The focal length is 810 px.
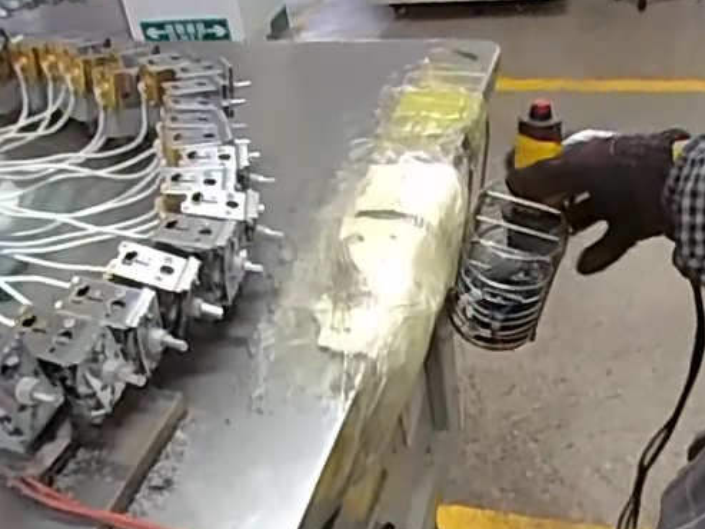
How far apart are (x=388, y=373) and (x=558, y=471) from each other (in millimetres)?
1126

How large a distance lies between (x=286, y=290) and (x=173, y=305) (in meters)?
0.08

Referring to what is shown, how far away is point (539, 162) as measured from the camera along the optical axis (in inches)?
24.19

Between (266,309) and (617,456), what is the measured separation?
1152 mm

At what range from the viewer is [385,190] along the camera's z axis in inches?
19.41

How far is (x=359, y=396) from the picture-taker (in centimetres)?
38.3

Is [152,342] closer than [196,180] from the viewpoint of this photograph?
Yes

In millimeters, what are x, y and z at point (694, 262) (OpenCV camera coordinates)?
(224, -1, 519)

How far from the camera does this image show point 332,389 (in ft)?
1.25

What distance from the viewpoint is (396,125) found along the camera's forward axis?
0.58m

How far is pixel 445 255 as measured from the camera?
47.5 cm

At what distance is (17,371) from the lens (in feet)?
1.00

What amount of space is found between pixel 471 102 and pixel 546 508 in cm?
95.5

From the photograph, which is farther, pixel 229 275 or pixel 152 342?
pixel 229 275

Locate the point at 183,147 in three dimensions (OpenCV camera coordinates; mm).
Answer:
(-96, -67, 461)

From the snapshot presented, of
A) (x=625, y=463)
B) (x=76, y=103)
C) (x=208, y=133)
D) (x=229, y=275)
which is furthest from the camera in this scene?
(x=625, y=463)

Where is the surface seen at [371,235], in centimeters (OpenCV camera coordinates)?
(1.1, -1.7, 46.2)

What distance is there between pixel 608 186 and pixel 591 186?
1.3 centimetres

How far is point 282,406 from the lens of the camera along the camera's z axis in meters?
0.38

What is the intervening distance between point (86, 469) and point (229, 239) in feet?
0.40

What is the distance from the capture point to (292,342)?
408 millimetres

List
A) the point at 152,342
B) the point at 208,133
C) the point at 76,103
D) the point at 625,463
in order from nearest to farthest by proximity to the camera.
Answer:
the point at 152,342 < the point at 208,133 < the point at 76,103 < the point at 625,463

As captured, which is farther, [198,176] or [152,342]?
[198,176]
